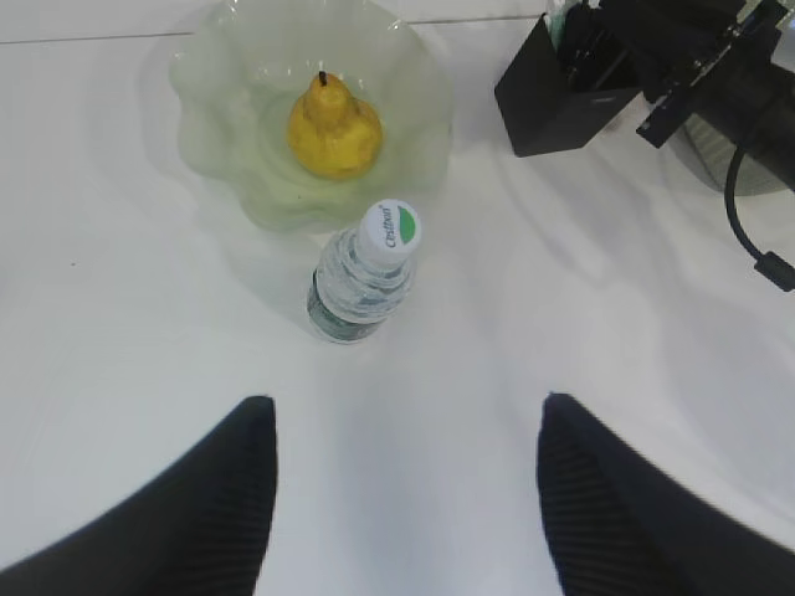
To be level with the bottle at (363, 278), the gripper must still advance 22 cm.
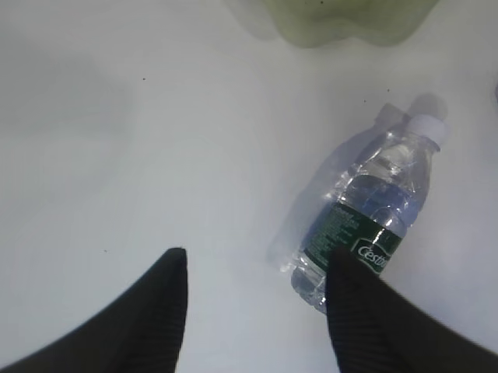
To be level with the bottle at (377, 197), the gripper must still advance 17 cm.
